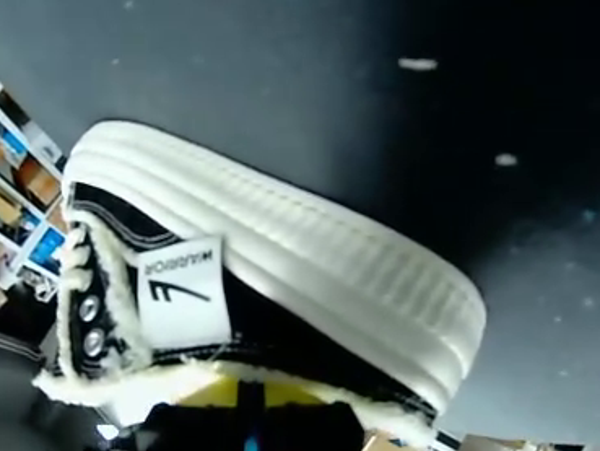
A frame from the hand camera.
The spot at (293,88) to the spot at (408,402), how far (centimetres)?
Answer: It's about 8.8cm.
How far apart are the spot at (75,162) and the spot at (496,236) in real space, point to point (centimetres)?
Answer: That's roughly 19.9cm.
Distance of the spot at (135,227) relative to the spot at (38,284) (centimetres)?
Answer: Close to 363.5cm.
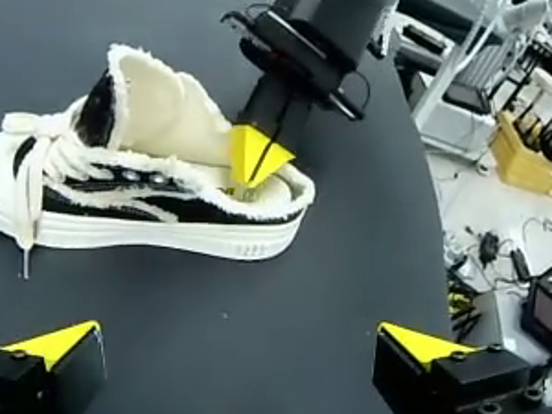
The spot at (221,146) to the spot at (54,67), how far (centimetres)?
Answer: It's about 24.5cm.
How far apart are the spot at (319,348) and the spot at (295,195) in real space, point to point (centimetres)?
Answer: That's roughly 11.8cm.
Distance of the spot at (488,243) relative to the spot at (234,98) (centimetres)?
Answer: Close to 155.6cm.
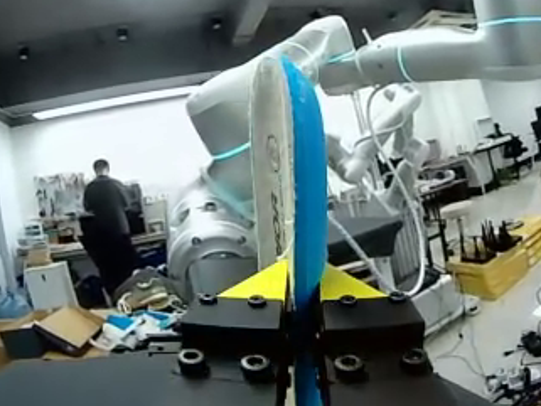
The spot at (412,356) to the spot at (273,2), how far (centimetres)?
Answer: It's about 480.7cm.
How far apart are the spot at (21,113) and the spot at (98,401) in real space, point to point (centimetres)?
Answer: That's roughly 497.0cm.
Distance of the spot at (514,117) relative to the spot at (366,354) (centimetres)?
Answer: Close to 749.9cm.
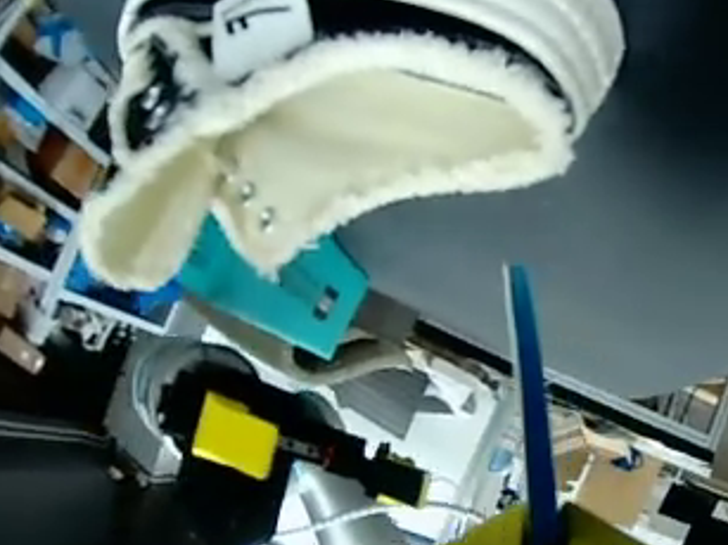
The spot at (435,366) to the spot at (584,285), how far (centimetres)?
Answer: It's about 127.9cm.
How far apart are the spot at (646,446) and the spot at (297,167) in real space, point to point (centimetres)?
Answer: That's roughly 143.9cm.
Distance of the spot at (186,318) relative to the spot at (397,3) (centimetres)?
Answer: Close to 436.4cm.
